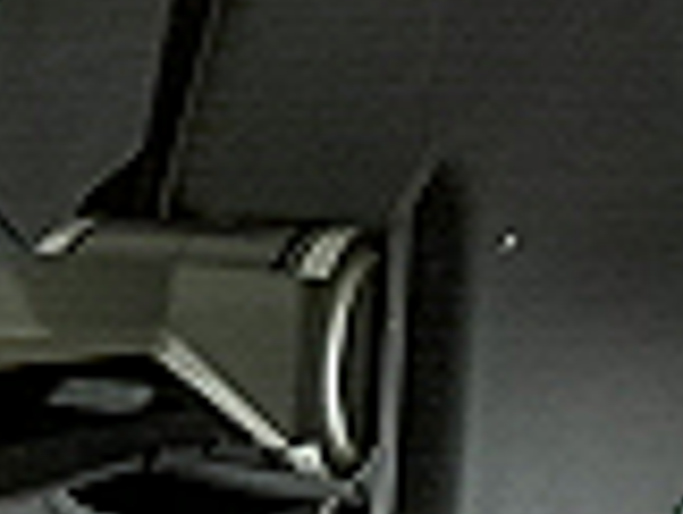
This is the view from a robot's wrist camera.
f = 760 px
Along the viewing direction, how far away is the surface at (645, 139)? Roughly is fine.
Maybe 38 cm.

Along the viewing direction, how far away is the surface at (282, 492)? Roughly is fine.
Maybe 44 cm.

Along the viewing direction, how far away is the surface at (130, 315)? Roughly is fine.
Maybe 27 cm.

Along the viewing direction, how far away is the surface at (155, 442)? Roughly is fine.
Maybe 30 cm.

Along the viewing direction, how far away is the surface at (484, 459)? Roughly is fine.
Maybe 38 cm.

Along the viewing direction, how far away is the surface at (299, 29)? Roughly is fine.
Maybe 52 cm.

